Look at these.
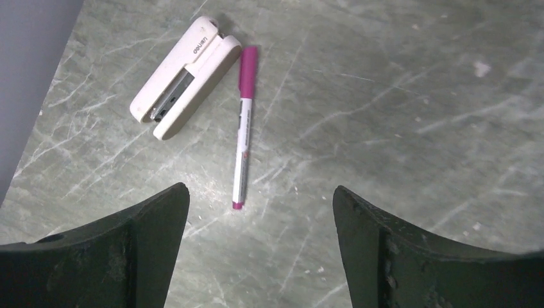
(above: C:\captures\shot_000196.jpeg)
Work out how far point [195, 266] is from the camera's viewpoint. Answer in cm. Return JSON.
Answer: {"value_cm": 27.8}
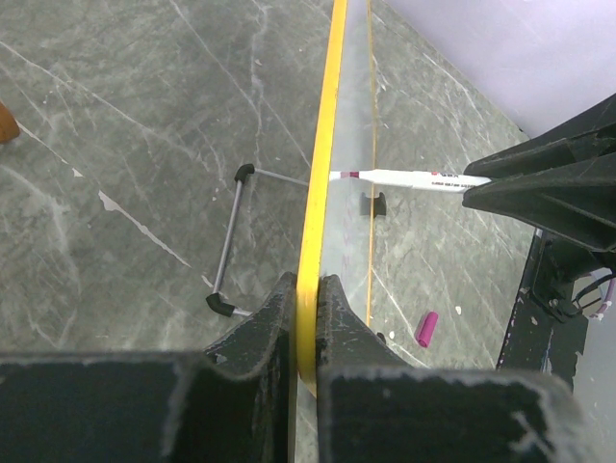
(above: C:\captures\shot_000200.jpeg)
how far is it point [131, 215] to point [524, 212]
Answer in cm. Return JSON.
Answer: {"value_cm": 30.7}
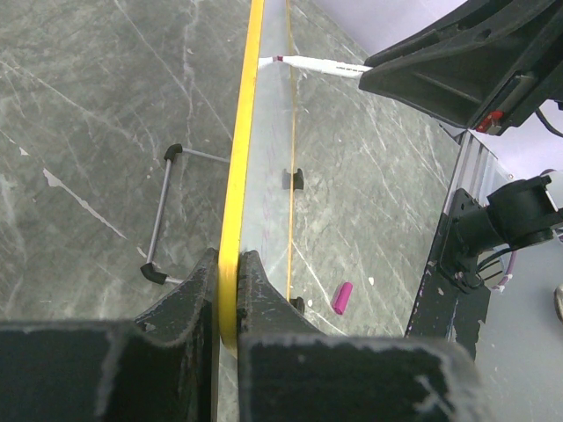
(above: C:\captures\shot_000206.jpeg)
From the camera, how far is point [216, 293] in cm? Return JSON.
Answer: {"value_cm": 9.7}
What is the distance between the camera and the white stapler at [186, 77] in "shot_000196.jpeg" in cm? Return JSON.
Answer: {"value_cm": 22.3}
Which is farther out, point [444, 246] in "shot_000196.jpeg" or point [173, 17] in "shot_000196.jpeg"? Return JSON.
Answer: {"value": "point [173, 17] in \"shot_000196.jpeg\""}
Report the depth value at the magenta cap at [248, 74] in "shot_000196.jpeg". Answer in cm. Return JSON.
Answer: {"value_cm": 23.2}
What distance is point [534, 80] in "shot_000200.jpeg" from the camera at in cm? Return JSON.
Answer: {"value_cm": 72.7}
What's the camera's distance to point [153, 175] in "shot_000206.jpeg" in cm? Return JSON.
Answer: {"value_cm": 39.1}
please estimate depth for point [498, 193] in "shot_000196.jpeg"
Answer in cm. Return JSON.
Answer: {"value_cm": 23.8}
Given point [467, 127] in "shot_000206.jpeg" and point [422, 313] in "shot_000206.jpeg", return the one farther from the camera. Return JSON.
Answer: {"value": "point [422, 313] in \"shot_000206.jpeg\""}
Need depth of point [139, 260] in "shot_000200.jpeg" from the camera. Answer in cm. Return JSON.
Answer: {"value_cm": 35.3}
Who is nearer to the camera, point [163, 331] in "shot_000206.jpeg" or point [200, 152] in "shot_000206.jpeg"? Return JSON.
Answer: {"value": "point [163, 331] in \"shot_000206.jpeg\""}
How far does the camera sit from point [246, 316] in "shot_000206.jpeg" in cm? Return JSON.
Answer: {"value_cm": 8.4}
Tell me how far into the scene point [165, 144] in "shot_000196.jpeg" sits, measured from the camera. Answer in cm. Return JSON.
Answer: {"value_cm": 25.9}
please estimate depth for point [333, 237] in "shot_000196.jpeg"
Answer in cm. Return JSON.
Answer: {"value_cm": 25.9}
